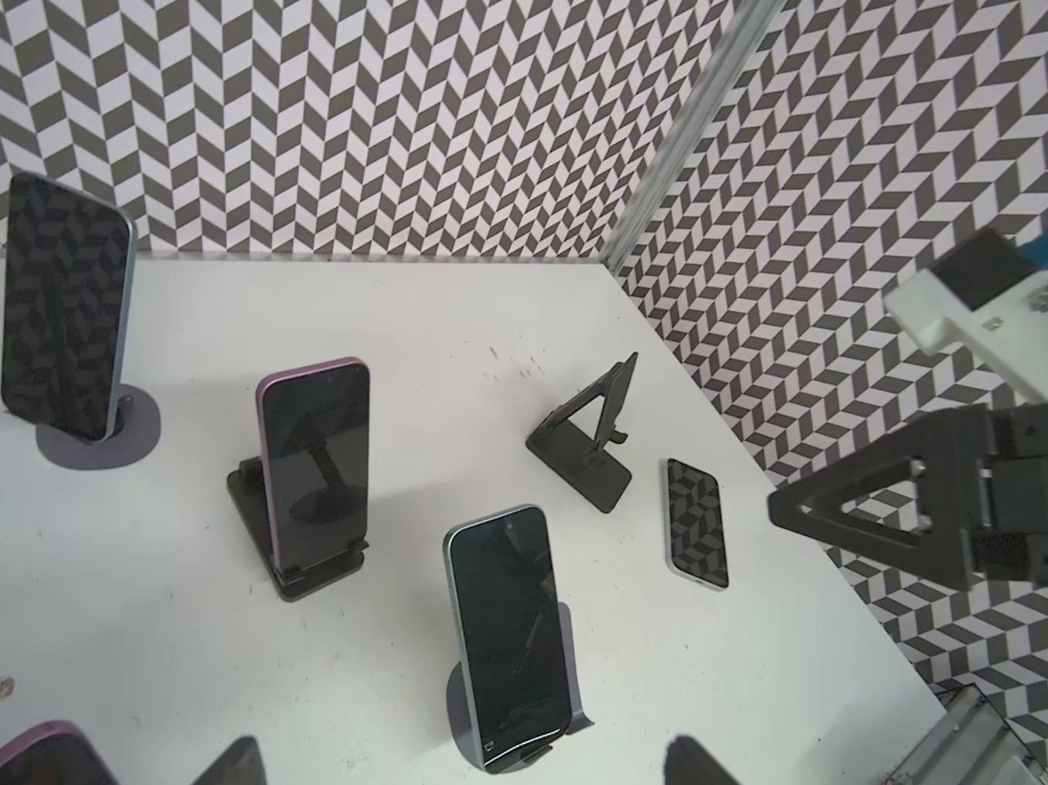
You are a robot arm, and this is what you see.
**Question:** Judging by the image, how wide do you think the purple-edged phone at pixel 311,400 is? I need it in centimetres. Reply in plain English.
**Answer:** The real width of the purple-edged phone at pixel 311,400 is roughly 7.4 cm.

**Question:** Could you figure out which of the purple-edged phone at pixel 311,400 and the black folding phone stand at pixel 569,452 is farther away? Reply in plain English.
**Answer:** Comparing the black folding phone stand at pixel 569,452 and the purple-edged phone at pixel 311,400, the more distant object is the black folding phone stand.

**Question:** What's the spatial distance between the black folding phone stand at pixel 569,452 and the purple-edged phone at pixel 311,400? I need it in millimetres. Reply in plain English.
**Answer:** The distance from the black folding phone stand at pixel 569,452 to the purple-edged phone at pixel 311,400 is 338 mm.

